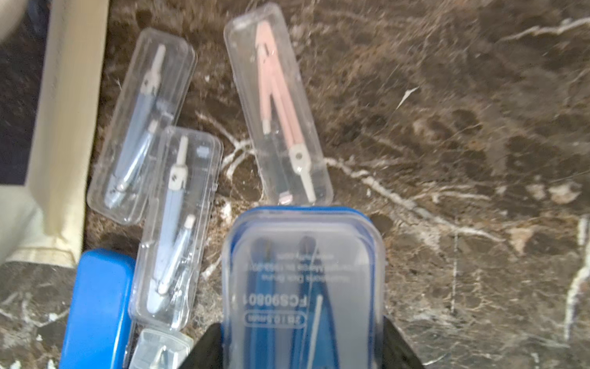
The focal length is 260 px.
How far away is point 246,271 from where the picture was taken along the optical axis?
80 millimetres

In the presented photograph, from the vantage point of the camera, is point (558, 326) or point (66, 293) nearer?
point (558, 326)

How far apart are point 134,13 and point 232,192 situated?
0.551 ft

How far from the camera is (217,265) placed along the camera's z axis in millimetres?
202

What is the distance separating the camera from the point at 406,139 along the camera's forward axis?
179 millimetres

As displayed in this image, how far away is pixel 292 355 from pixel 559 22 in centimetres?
23.5

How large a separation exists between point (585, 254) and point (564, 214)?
0.080 feet

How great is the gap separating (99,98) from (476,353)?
33.7 cm

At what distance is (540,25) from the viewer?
16.5 cm

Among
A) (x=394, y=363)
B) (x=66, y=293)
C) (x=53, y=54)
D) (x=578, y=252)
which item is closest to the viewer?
(x=394, y=363)

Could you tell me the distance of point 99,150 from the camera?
22.8cm

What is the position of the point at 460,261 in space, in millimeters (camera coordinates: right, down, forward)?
(107, 47, 169)

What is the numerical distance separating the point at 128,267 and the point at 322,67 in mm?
200

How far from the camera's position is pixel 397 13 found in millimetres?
183

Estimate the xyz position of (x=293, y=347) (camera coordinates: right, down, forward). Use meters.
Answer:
(0.000, 0.044, 0.076)

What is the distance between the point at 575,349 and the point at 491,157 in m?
0.117

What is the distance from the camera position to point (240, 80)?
0.625 ft

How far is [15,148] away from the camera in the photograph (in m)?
0.164

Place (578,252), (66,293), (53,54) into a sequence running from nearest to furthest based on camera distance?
(578,252)
(53,54)
(66,293)

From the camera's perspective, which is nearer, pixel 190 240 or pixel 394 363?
pixel 394 363

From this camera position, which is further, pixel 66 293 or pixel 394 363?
pixel 66 293

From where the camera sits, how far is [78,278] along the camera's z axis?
8.13 inches

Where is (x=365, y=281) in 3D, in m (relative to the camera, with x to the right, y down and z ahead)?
(0.021, 0.026, 0.077)
